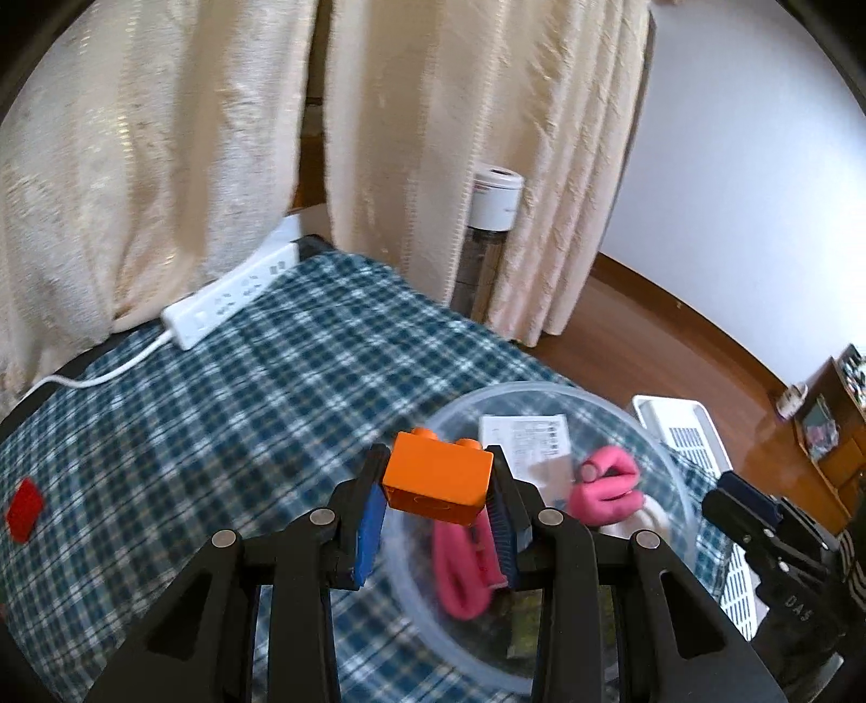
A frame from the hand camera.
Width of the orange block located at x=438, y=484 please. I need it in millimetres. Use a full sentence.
In reality, the orange block located at x=438, y=484 is 32 mm wide.
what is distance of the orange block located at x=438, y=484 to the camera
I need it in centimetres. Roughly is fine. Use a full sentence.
The camera is separated from the orange block located at x=438, y=484 by 10 cm.
